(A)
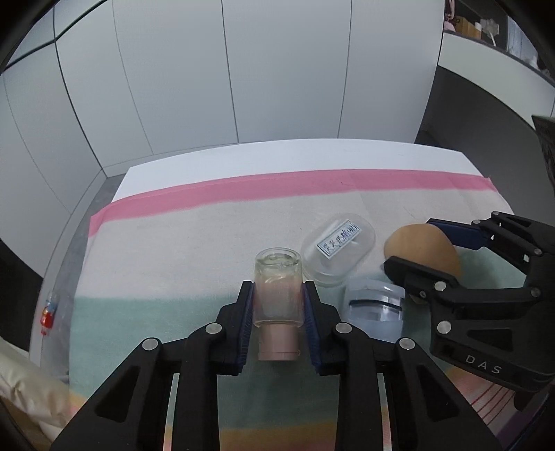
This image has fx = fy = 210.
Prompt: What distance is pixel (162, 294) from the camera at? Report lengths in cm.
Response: Looks like 12.8 centimeters.

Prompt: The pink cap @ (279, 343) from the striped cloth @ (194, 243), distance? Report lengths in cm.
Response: My estimate is 9.7 centimeters.

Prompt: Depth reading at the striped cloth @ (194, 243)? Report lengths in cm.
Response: The depth is 15.3 centimeters.

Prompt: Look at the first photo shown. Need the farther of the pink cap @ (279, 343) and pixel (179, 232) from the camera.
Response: Pixel (179, 232) is the farther one.

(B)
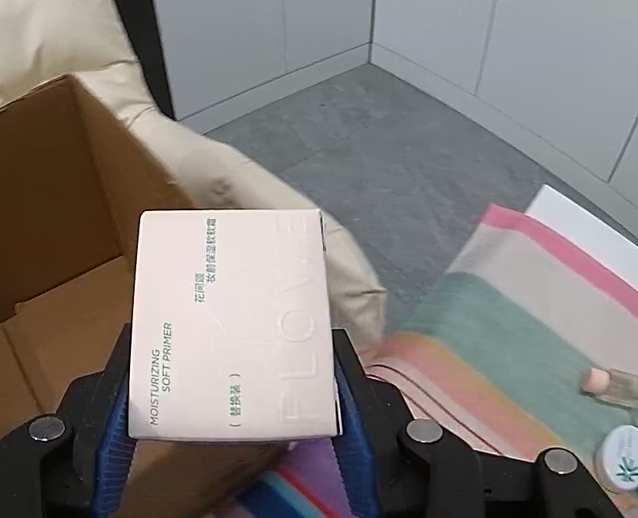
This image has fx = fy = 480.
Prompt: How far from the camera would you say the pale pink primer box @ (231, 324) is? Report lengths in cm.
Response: About 9.6 centimeters.

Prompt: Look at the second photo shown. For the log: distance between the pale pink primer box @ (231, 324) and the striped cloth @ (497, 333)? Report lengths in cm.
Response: It's about 35.4 centimeters.

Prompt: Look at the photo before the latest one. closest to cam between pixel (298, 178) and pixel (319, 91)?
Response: Going with pixel (298, 178).

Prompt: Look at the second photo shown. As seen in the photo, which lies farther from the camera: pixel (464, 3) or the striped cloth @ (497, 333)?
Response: Pixel (464, 3) lies farther out.

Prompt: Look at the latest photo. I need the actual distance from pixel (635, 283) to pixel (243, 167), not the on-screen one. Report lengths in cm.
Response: 43.1 centimeters

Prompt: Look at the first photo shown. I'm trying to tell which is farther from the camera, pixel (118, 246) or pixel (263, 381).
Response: The farther one is pixel (118, 246).

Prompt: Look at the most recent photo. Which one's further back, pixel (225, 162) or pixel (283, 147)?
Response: It's pixel (283, 147).

